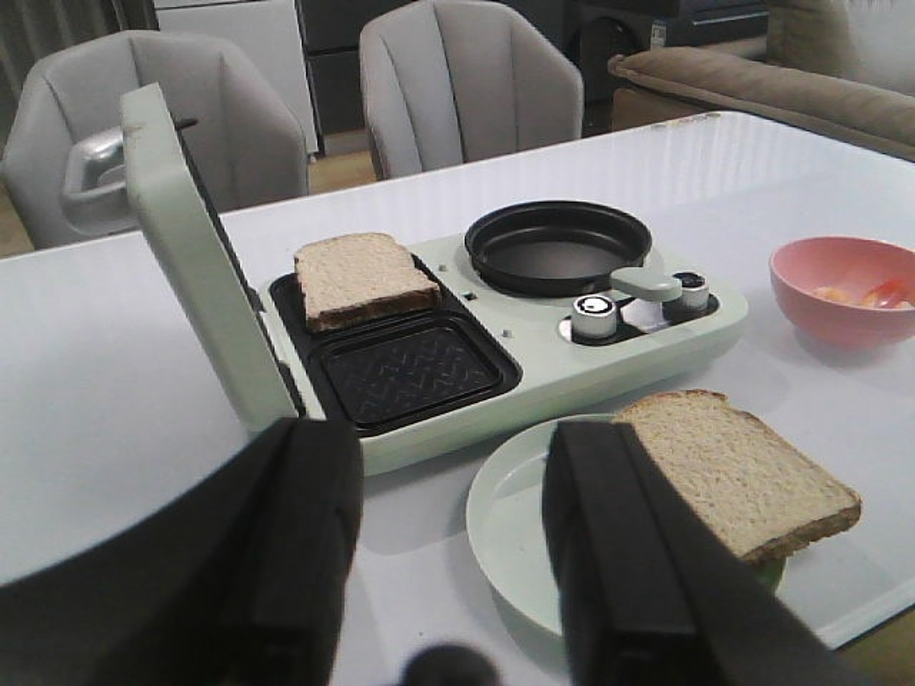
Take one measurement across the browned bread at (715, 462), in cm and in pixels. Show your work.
Real span: about 13.5 cm
Edge pixels: (636, 402), (816, 539)
Span in pixels = sqrt((816 - 636)^2 + (539 - 402)^2) = 226 px
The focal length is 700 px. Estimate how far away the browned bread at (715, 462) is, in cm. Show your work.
Distance from the camera = focal length * real span / span in pixels = 700 * 13.5 / 226 = 41.8 cm
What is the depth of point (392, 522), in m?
0.447
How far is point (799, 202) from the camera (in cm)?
84.6
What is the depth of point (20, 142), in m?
1.109
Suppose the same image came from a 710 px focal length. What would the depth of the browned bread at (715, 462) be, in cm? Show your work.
Distance from the camera = focal length * real span / span in pixels = 710 * 13.5 / 226 = 42.4 cm
